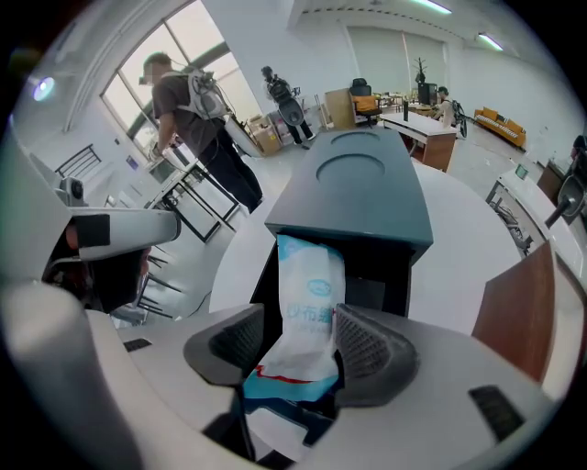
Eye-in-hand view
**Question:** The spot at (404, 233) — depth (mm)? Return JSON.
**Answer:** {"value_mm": 90}

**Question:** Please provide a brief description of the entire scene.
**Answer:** The photograph shows a bright indoor workspace viewed through a wide-angle lens, with dark gripper fingers in the foreground on either side of a white and blue package. Behind the package, a dark teal box-like object rests on a round white surface. People, desks, chairs and an orange sofa are visible in the background.

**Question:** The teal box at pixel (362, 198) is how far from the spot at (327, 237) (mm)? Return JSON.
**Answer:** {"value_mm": 50}

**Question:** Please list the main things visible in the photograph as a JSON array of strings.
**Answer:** ["gripper fingers", "white and blue package", "dark teal box-like object", "round white surface", "people", "backpack", "desks", "chairs", "orange sofa", "windows", "ceiling lights"]

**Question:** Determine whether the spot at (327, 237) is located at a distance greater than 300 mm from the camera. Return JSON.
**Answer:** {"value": false}

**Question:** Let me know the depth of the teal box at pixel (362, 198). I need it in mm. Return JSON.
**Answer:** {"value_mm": 121}

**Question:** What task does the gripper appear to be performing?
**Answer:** The gripper appears to be grasping a white and blue package at the opening of a dark box-like container.

